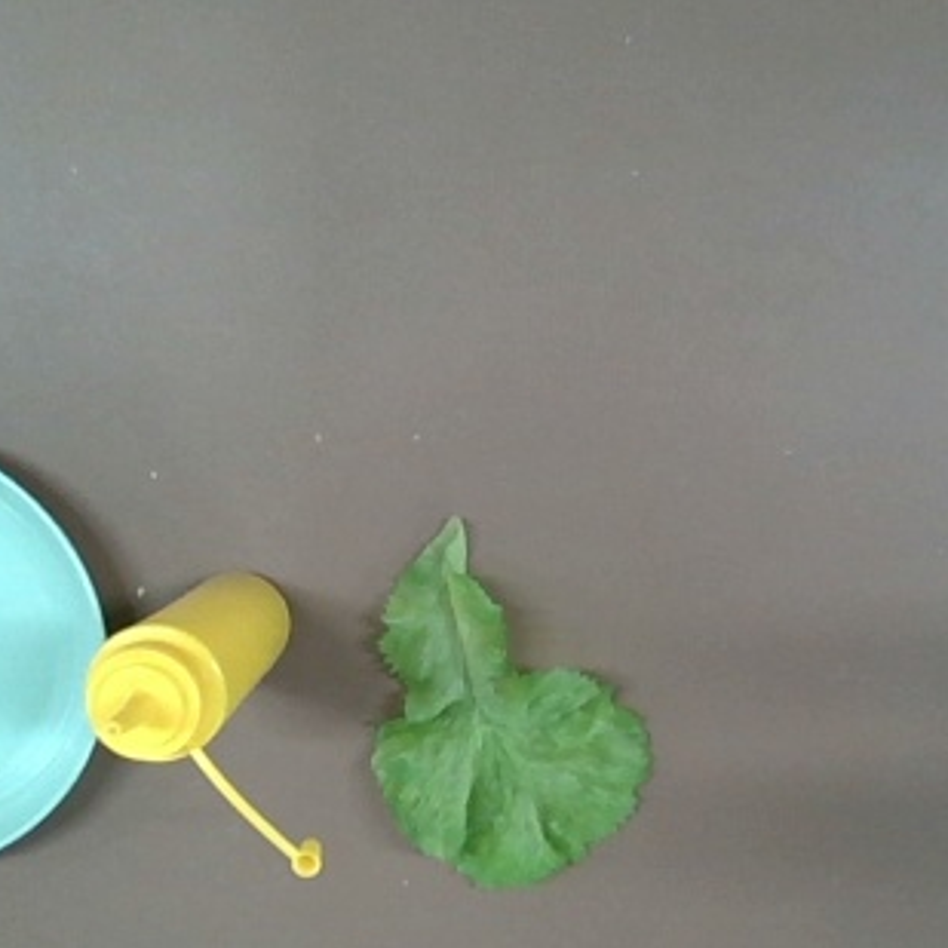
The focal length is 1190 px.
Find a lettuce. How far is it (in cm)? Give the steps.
Pixel: (504, 740)
Opposite edges: (380, 619), (588, 849)
Size in the image = sqrt((588 - 380)^2 + (849 - 619)^2) = 310 px
Physical size ≈ 14.4 cm
Distance = focal length * physical size / size in the image = 1190 * 14.4 / 310 = 55.3 cm
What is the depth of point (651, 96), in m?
0.50
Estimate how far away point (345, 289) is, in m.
0.51
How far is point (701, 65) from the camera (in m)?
0.50
